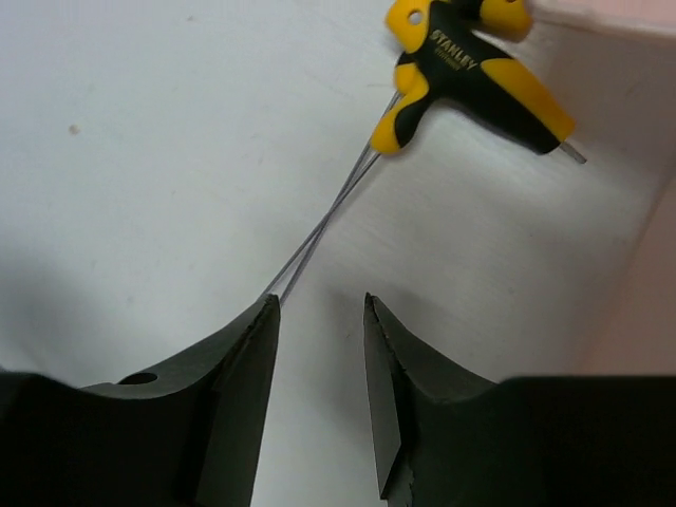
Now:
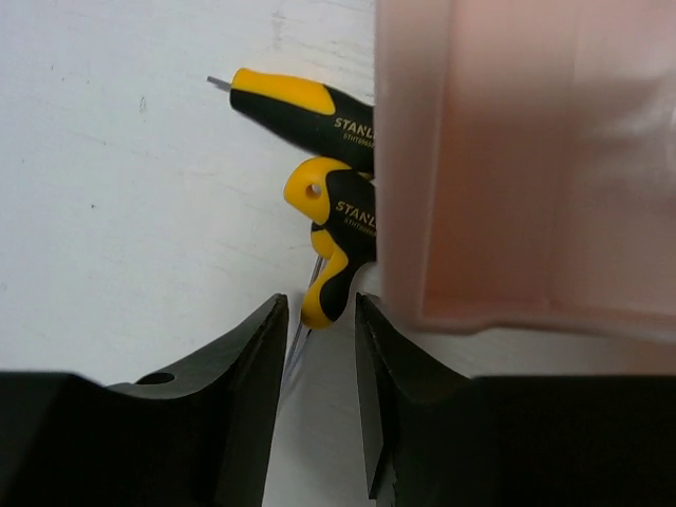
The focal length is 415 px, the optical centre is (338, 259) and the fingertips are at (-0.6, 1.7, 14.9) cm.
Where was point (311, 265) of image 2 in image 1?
[386, 103]
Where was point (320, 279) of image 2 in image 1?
[397, 106]
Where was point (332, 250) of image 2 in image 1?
[413, 84]
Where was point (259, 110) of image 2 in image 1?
out of view
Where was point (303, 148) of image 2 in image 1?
out of view
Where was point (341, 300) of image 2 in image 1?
[411, 129]
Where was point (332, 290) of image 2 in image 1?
[407, 117]
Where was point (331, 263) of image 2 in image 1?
[408, 96]
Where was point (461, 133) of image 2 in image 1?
out of view
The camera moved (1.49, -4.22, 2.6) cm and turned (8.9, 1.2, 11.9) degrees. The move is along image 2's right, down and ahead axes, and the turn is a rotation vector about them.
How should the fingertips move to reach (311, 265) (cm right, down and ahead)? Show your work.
In image 1: (386, 103)
Lens distortion: small
Corrected for the turn = (386, 103) rotated by (-8.9, -1.2, -11.9) degrees = (350, 168)
Parallax in y = 168 - 265 = -97 px
Pixels from centre = 168 - 259 = -91 px
Depth = (focal length * move down - pixels from centre * move ahead) / parallax = (415 * (-4.22) - (-91) * 2.6) / (-97) = (-1751.3 - (-236.6)) / (-97) = -1514.7 / (-97) = 15.6 cm
Right of the camera = (x - centre x) * depth / focal length = (311 - 338) * 15.6 / 415 = -1.0 cm
Down from the camera = (y - centre y) * depth / focal length = (265 - 259) * 15.6 / 415 = 0.2 cm
From the fingertips = (right, down, depth) - fingertips = (-1.0, 0.2, 15.6) - (-0.6, 1.7, 14.9) = (-0.4, -1.5, 0.7) cm
Would closing now pinch that exact spot? no
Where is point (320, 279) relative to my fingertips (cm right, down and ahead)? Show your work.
In image 1: (397, 106)
Lens distortion: small
Corrected for the turn = (397, 106) rotated by (-8.9, -1.2, -11.9) degrees = (361, 168)
Parallax in y = 168 - 279 = -111 px
Pixels from centre = 168 - 259 = -91 px
Depth = (focal length * move down - pixels from centre * move ahead) / parallax = (415 * (-4.22) - (-91) * 2.6) / (-111) = (-1751.3 - (-236.6)) / (-111) = -1514.7 / (-111) = 13.6 cm
Right of the camera = (x - centre x) * depth / focal length = (320 - 338) * 13.6 / 415 = -0.6 cm
Down from the camera = (y - centre y) * depth / focal length = (279 - 259) * 13.6 / 415 = 0.7 cm
From the fingertips = (right, down, depth) - fingertips = (-0.6, 0.7, 13.6) - (-0.6, 1.7, 14.9) = (0.0, -1.0, -1.3) cm
Would closing now pinch that exact spot? maybe
